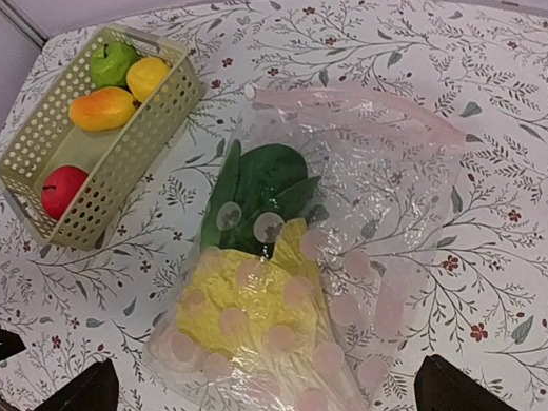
Is the spot at pixel (314, 281) nearer to the camera than the spot at pixel (297, 79), or the other way round?
Answer:
The spot at pixel (314, 281).
Is the spot at pixel (63, 26) nearer to the camera than the spot at pixel (350, 378), or the other way round?
Answer:
The spot at pixel (350, 378).
Is the spot at pixel (540, 93) nearer to the camera than the spot at pixel (204, 335), or the other way round?
Answer:
The spot at pixel (204, 335).
What's the camera's distance to the spot at pixel (357, 334)? No need to be exact. Spell it out.
Answer:
Three hundred twenty-seven millimetres.
Distance of the spot at pixel (357, 334) relative to the spot at pixel (350, 378)? No need to be exact. Spell it out.
Answer:
Sixty-nine millimetres.
If you stretched a string from the spot at pixel (204, 335) straight to the spot at pixel (314, 281), how long would it be? No need to be exact. Spell it out.
Answer:
One hundred one millimetres.
